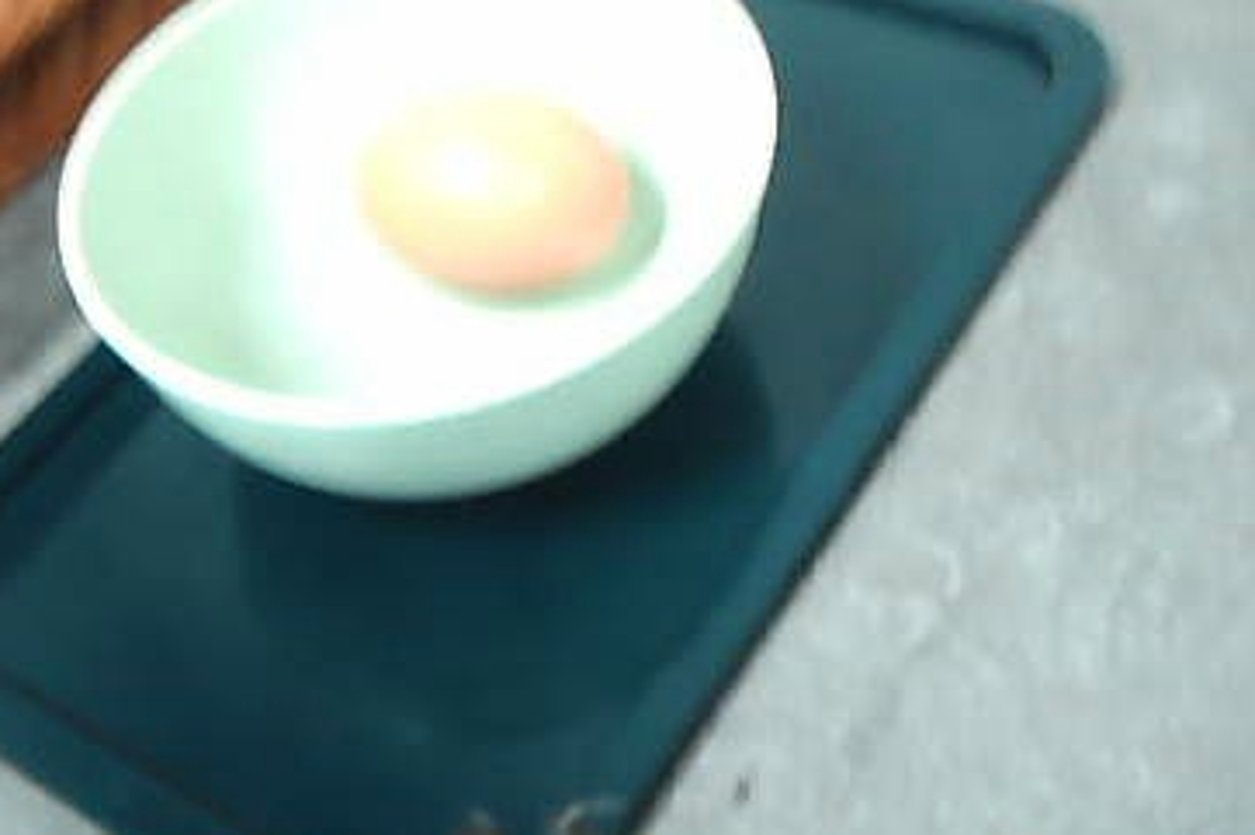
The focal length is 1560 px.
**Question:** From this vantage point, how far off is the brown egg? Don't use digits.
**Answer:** thirty-one centimetres

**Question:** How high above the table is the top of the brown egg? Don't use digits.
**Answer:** four centimetres

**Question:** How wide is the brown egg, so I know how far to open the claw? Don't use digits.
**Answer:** six centimetres

